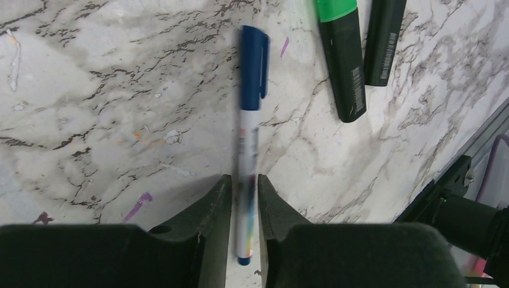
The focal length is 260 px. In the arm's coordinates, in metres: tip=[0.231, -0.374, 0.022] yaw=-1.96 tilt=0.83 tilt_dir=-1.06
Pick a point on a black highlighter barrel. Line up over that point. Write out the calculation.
Black highlighter barrel: at (389, 15)
Going straight down, the gripper lands at: (240, 177)
Error right in the image ≈ 0.115 m
Error up in the image ≈ 0.099 m
Image right, in the arm's axes = (cos(yaw), sin(yaw)) = (cos(-1.96), sin(-1.96)) = (-0.379, -0.925)
Image up, in the arm's axes = (-sin(yaw), cos(yaw)) = (0.925, -0.379)
Move = error right · image right + error up · image up = 0.115 · (-0.379, -0.925) + 0.099 · (0.925, -0.379) = (0.048, -0.144) m
New position = tip + move = (0.231, -0.374) + (0.048, -0.144) = (0.279, -0.518) m
Distance to move = √(0.048² + (-0.144)²) = 0.152 m
Lined up before moving (within 0.02 m)? 0.152 ≥ 0.02, so no
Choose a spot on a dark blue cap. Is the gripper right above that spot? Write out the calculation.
Dark blue cap: at (255, 38)
Going straight down, the gripper lands at: (240, 177)
Error right in the image ≈ 0.006 m
Error up in the image ≈ 0.075 m
Image right, in the arm's axes = (cos(yaw), sin(yaw)) = (cos(-1.96), sin(-1.96)) = (-0.379, -0.925)
Image up, in the arm's axes = (-sin(yaw), cos(yaw)) = (0.925, -0.379)
Move = error right · image right + error up · image up = 0.006 · (-0.379, -0.925) + 0.075 · (0.925, -0.379) = (0.067, -0.034) m
New position = tip + move = (0.231, -0.374) + (0.067, -0.034) = (0.298, -0.408) m
Distance to move = √(0.067² + (-0.034)²) = 0.075 m
Lined up (within 0.02 m)? 0.075 ≥ 0.02, so no
